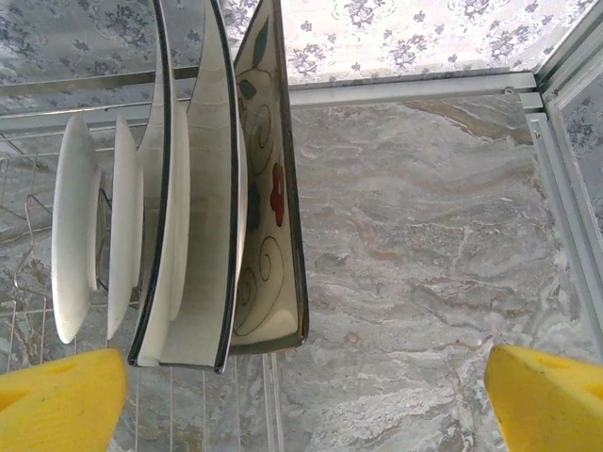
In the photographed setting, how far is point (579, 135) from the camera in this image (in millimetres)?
452

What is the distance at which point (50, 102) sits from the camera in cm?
44.4

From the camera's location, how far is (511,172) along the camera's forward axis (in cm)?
40.8

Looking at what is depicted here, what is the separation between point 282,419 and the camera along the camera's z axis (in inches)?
13.42

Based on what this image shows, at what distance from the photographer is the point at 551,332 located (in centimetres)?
35.8

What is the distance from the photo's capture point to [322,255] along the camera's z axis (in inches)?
15.17

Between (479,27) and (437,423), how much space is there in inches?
15.98

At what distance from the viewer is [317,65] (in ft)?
1.406

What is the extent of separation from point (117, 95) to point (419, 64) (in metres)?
0.362

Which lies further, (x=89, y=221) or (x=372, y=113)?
(x=372, y=113)

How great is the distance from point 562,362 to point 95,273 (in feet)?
0.936

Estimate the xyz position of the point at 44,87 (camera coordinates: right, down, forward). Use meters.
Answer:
(-0.229, -0.124, 0.323)

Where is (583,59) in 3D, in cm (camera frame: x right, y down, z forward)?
(31.9, -18.9, 41.4)

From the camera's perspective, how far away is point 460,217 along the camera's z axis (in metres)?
0.394

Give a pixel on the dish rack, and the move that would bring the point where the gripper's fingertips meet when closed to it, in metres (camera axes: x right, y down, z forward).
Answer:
(28,217), offset (-0.304, -0.046, 0.309)

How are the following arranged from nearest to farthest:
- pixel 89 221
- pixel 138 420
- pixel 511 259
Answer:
pixel 89 221 < pixel 138 420 < pixel 511 259

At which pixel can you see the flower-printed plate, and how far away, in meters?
[268, 188], 0.223 meters

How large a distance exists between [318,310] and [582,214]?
0.342 meters
